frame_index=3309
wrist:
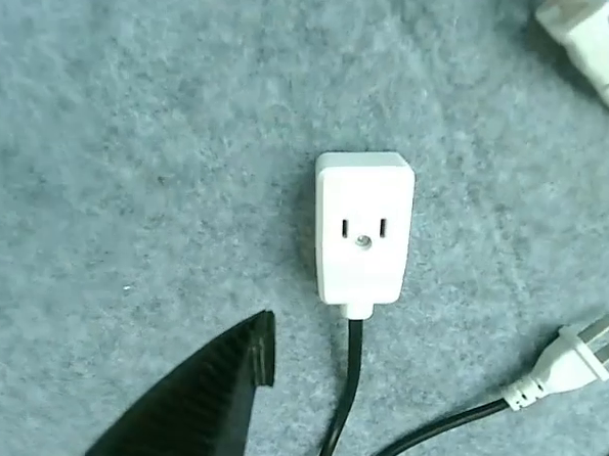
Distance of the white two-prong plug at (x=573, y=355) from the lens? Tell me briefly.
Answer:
Close to 19.2cm.
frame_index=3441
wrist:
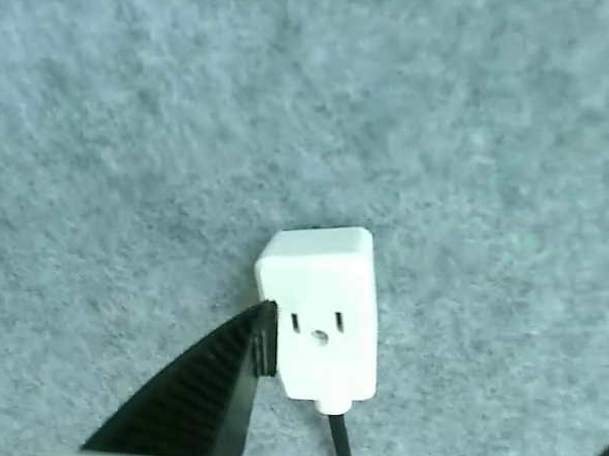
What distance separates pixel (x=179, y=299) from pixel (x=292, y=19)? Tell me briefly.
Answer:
Just about 9.0cm.
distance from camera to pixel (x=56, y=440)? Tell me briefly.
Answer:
18.1cm.
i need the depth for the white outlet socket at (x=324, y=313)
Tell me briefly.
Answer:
11.5cm, roughly.
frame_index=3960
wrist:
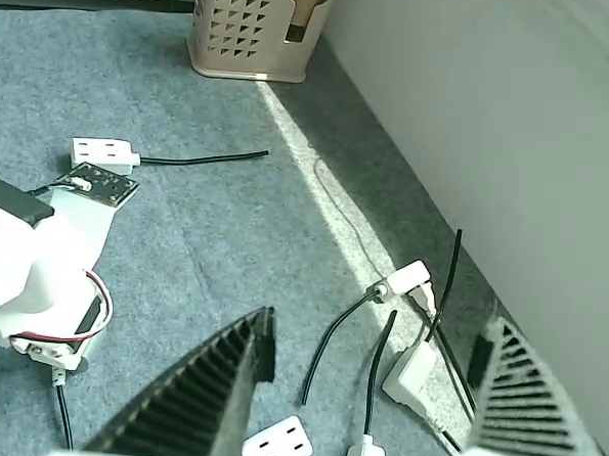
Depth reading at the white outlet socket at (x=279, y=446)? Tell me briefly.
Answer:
Estimated at 31.9cm.
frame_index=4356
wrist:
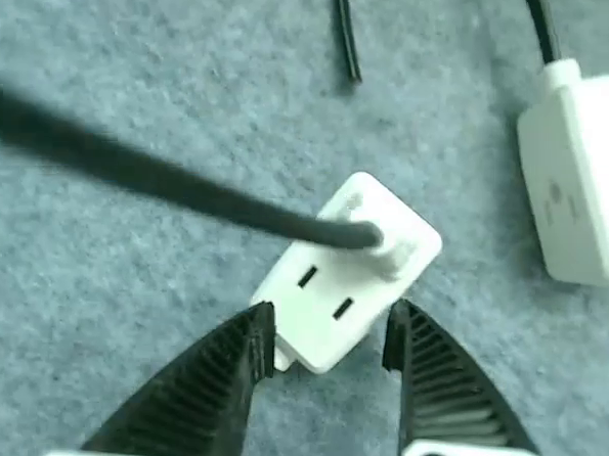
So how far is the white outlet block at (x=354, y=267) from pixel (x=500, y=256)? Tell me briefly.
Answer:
About 4.8cm apart.
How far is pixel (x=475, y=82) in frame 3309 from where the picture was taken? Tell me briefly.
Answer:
Looks like 15.4cm.
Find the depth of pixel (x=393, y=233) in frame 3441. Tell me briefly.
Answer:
Looks like 13.0cm.
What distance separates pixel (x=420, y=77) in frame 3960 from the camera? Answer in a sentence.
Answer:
The depth is 52.2cm.
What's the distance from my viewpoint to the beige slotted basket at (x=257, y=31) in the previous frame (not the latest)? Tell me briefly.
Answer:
Roughly 50.0cm from the viewpoint.
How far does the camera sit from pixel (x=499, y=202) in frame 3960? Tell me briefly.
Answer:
46.9cm.
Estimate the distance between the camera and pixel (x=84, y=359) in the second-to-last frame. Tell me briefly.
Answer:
About 32.0cm from the camera.
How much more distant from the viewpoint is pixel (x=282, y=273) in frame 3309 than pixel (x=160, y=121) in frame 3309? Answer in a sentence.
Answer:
Pixel (x=282, y=273) in frame 3309 is farther by 2.4cm.
